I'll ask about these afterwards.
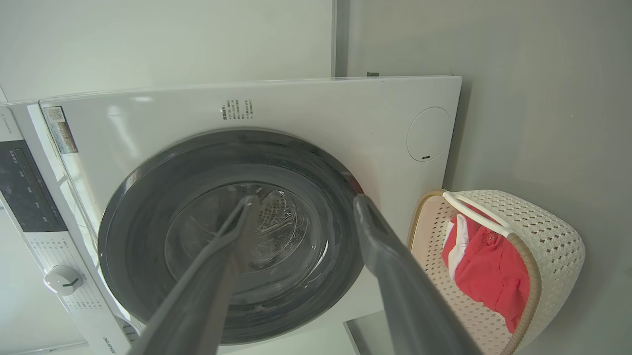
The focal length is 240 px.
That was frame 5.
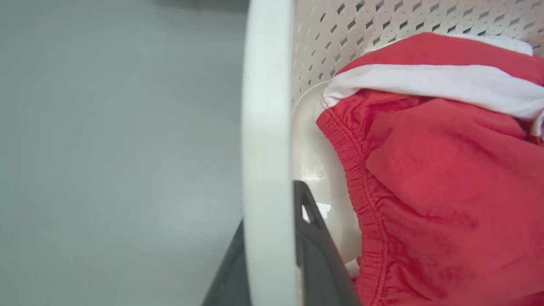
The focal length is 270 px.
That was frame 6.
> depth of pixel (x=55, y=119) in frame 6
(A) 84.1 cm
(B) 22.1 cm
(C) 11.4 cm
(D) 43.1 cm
(B)
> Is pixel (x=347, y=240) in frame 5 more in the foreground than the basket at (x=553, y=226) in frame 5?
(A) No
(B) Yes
(A)
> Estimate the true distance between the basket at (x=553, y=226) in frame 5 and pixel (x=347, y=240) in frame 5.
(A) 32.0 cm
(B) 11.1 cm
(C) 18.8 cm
(A)
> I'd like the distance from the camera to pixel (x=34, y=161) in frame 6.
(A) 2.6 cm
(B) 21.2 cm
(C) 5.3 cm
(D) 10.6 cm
(B)
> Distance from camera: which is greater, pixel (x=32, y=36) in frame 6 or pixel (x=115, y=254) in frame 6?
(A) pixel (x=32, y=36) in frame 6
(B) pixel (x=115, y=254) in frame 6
(A)
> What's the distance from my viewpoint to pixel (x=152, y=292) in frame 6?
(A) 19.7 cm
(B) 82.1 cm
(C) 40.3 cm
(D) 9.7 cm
(A)
